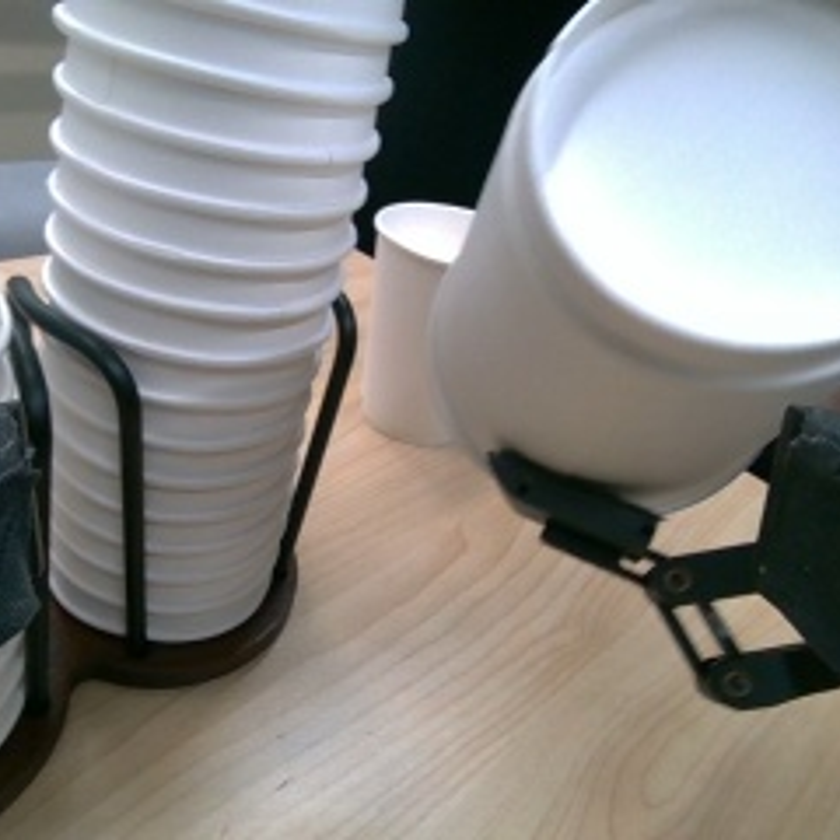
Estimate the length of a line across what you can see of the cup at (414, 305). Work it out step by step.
Actual span ≈ 12.6 cm
Opposite edges: (402, 438), (424, 205)
Apparent span = √((424 − 402)² + (438 − 205)²) = 234 px
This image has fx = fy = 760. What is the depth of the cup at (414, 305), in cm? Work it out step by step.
Distance = focal length × actual span ÷ apparent span = 760 × 12.6 ÷ 234 = 40.9 cm
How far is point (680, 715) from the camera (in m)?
0.294
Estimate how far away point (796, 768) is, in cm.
28.4
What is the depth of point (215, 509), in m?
0.236
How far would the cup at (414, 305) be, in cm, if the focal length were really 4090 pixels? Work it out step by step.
Distance = focal length × actual span ÷ apparent span = 4090 × 12.6 ÷ 234 = 220.2 cm
